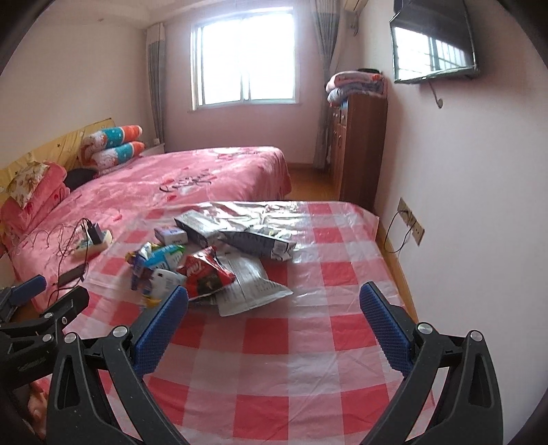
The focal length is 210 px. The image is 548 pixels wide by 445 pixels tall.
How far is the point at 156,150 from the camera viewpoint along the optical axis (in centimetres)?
231.6

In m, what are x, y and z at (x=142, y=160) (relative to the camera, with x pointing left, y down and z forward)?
(1.373, -0.684, 1.784)

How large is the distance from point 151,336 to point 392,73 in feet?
5.391

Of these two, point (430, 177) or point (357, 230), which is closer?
point (357, 230)

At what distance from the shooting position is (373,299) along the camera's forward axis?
93mm

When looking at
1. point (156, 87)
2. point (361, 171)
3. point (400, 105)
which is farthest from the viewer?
point (156, 87)

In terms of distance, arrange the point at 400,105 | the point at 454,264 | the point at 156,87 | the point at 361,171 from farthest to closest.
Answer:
the point at 156,87
the point at 361,171
the point at 400,105
the point at 454,264

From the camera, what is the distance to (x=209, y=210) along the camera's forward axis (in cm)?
53.1

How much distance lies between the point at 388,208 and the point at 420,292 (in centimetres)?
67.3

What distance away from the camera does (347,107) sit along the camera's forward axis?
128.1cm

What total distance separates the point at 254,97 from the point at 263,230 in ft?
8.437

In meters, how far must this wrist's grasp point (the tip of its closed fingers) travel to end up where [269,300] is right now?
0.138

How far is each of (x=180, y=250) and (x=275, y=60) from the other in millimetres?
2695

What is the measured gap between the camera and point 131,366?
0.044 meters

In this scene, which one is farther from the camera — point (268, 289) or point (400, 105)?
point (400, 105)

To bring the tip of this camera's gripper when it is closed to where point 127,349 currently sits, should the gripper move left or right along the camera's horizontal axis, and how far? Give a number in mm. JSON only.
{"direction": "left", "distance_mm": 57}

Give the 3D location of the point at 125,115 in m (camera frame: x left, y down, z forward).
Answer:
(2.011, -1.488, 1.990)

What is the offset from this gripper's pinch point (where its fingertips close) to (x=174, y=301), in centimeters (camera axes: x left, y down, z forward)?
(5.2, 0.1, -3.8)

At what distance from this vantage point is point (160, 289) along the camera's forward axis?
0.247 meters

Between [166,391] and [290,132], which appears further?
[290,132]

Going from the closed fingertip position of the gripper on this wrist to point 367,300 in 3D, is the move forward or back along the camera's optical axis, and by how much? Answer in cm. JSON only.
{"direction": "back", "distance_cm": 2.8}

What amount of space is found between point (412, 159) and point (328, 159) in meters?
1.535

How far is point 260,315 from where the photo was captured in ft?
0.890

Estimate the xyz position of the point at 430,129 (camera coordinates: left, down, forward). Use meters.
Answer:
(-0.714, -0.450, 0.703)

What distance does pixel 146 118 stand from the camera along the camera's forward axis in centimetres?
237.7

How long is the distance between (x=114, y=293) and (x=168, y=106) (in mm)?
3067

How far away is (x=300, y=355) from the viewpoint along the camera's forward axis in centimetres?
21.9
